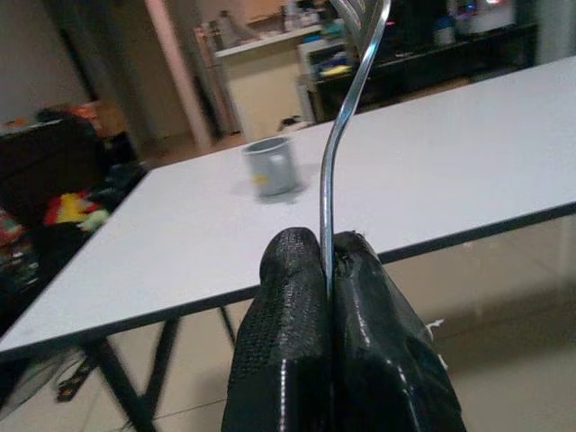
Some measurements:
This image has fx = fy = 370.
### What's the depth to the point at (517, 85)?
Roughly 839 mm from the viewpoint.

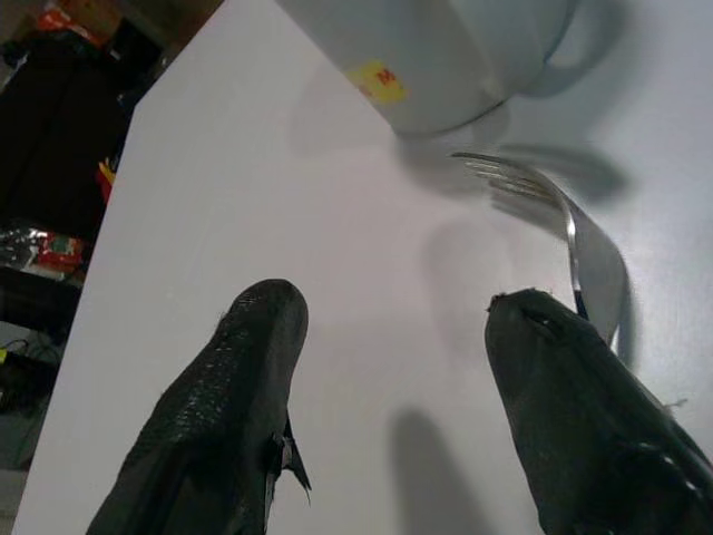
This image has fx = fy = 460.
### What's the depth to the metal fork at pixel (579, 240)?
Roughly 118 mm from the viewpoint.

